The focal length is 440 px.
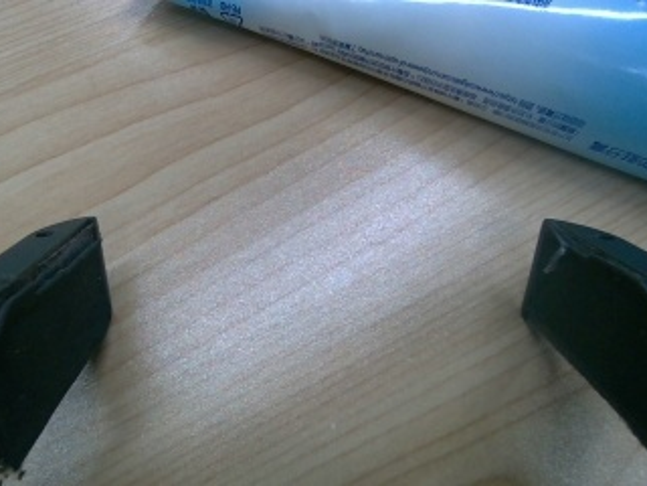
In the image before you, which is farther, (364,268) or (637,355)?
(364,268)

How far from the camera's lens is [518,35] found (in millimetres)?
99

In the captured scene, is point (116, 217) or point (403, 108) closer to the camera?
point (116, 217)

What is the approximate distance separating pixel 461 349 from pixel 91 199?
0.095m

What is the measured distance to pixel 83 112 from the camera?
4.50 inches

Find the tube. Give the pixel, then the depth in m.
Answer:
(508,71), 0.103 m

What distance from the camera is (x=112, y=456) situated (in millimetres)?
84

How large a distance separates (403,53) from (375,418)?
8.4 centimetres

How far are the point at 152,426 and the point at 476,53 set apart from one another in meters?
0.108

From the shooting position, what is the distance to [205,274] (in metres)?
0.100

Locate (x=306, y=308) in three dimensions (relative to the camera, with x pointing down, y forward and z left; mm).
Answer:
(15, 99, 4)

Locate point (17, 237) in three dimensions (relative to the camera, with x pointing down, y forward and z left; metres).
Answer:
(-0.001, 0.099, 0.073)

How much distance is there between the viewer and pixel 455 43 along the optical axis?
103mm

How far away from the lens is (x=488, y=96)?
10.8 centimetres

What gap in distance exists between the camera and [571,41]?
3.84 inches

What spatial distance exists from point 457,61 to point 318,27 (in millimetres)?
36

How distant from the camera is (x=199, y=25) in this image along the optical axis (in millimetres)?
130

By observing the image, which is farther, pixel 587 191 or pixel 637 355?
pixel 587 191
